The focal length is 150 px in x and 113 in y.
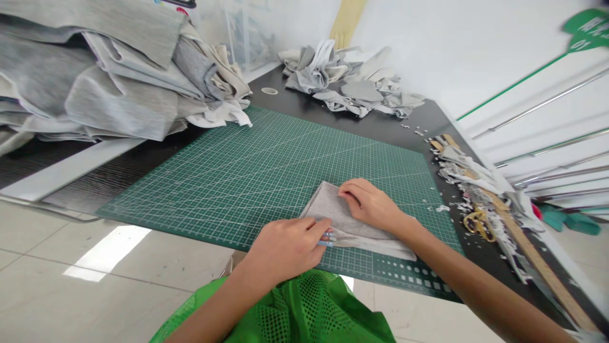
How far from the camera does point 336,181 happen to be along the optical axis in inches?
12.88

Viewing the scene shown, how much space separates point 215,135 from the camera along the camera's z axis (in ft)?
1.121

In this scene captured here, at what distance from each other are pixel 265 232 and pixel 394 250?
214 mm

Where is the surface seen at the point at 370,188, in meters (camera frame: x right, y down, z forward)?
(0.121, 0.042, 0.256)

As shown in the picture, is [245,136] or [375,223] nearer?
[375,223]

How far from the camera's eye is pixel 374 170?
0.380m

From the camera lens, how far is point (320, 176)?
1.073 ft

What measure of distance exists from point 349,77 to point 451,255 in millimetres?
861

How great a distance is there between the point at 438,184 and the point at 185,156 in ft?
2.160

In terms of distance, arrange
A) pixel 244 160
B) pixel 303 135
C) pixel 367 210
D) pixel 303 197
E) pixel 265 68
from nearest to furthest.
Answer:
pixel 367 210 < pixel 303 197 < pixel 244 160 < pixel 303 135 < pixel 265 68

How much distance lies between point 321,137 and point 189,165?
32.7cm

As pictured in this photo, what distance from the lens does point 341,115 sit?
1.851 feet

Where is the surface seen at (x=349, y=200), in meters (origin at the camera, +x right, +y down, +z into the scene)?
(0.089, 0.075, 0.272)

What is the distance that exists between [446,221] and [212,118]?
0.620m

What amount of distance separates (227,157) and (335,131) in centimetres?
32.4

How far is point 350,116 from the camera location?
572 millimetres

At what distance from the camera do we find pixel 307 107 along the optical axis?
0.632 metres

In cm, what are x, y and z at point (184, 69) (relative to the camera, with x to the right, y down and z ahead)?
(-23.2, -26.5, 28.9)

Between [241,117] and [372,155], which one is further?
[372,155]

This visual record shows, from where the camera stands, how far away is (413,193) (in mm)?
358

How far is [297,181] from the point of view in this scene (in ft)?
1.005

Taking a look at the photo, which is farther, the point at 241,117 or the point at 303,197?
the point at 241,117

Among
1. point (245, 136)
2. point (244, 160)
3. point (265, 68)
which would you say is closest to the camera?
point (244, 160)
